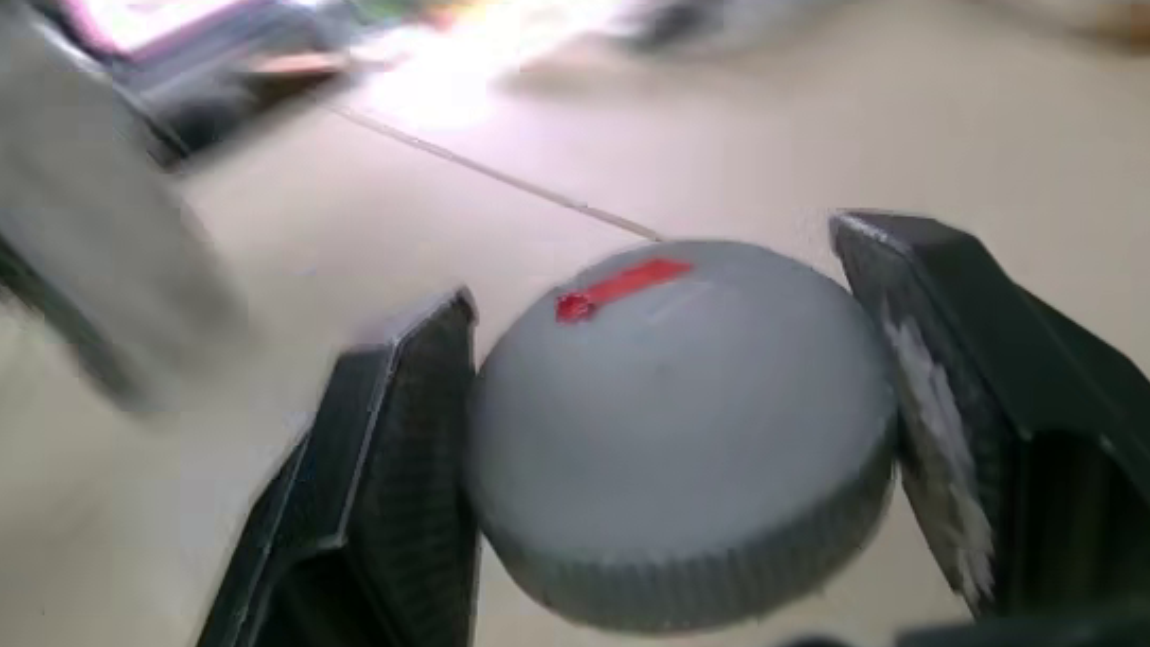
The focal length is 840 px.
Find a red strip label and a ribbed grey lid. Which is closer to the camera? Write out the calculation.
Red strip label: at (576, 306), depth ≈ 9.8 cm
Ribbed grey lid: at (684, 448), depth ≈ 7.7 cm
Comparison: 7.7 < 9.8
Closer: ribbed grey lid
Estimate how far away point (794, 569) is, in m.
0.072
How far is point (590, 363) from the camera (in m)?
0.088
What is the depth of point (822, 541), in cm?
7.2
